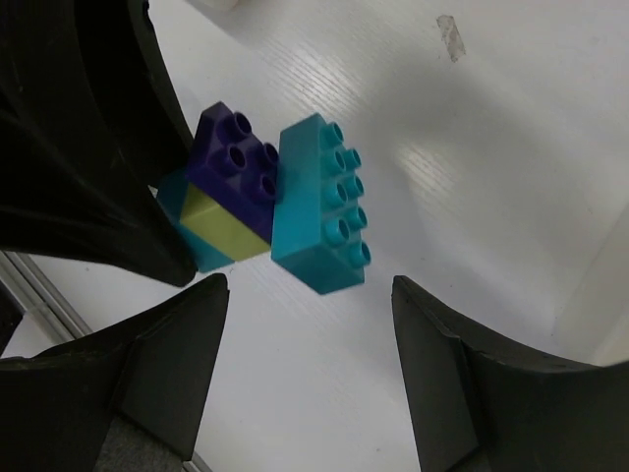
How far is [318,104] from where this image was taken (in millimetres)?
275

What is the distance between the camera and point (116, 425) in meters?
0.071

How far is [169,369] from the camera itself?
94 mm

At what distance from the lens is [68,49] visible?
0.087 meters

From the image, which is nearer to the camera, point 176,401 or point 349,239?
point 176,401

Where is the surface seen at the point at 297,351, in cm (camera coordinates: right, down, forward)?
(-2.0, 9.2, 29.9)

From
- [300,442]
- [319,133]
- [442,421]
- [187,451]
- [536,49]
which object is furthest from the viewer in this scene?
[300,442]

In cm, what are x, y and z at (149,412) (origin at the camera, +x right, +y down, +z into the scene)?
(-3.8, 3.9, 8.4)

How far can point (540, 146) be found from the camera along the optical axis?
0.231 m

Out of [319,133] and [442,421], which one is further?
[319,133]

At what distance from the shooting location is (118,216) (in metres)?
0.117

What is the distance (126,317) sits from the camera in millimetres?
356

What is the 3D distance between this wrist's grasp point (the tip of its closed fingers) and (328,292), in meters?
0.011

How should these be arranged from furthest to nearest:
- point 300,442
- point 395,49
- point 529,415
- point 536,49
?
point 300,442
point 395,49
point 536,49
point 529,415

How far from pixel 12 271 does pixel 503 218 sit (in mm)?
466

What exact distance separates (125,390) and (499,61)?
0.256 meters

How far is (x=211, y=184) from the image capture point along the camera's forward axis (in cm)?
12.3

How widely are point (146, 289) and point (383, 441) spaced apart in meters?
0.235

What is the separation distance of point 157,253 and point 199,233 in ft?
0.052

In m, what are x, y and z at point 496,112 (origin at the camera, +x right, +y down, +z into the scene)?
(0.108, -0.075, 0.237)

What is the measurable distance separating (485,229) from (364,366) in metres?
0.129

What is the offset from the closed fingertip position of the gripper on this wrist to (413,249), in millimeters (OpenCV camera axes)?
(67, -8, 113)

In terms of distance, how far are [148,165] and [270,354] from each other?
0.669 feet

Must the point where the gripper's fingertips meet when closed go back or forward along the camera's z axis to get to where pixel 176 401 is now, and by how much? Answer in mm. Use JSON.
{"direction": "back", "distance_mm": 50}

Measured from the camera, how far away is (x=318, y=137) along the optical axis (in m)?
0.149

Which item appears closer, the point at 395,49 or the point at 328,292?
the point at 328,292

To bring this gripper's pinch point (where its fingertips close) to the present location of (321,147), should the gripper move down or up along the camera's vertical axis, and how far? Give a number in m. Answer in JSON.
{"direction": "up", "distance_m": 0.051}
